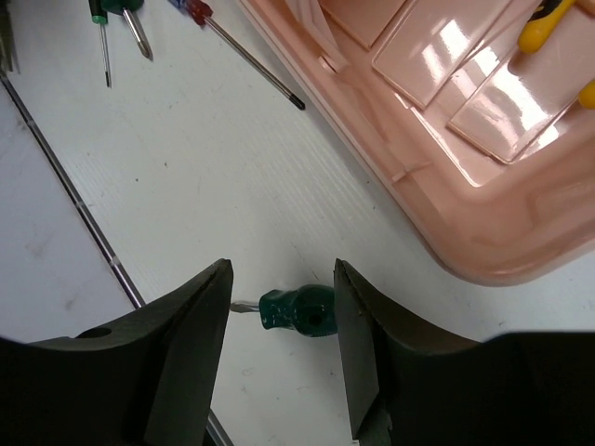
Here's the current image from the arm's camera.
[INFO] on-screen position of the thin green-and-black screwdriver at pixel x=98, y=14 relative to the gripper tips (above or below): above
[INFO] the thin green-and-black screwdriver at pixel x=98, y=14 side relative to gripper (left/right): left
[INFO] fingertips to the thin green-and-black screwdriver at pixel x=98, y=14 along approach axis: 23 cm
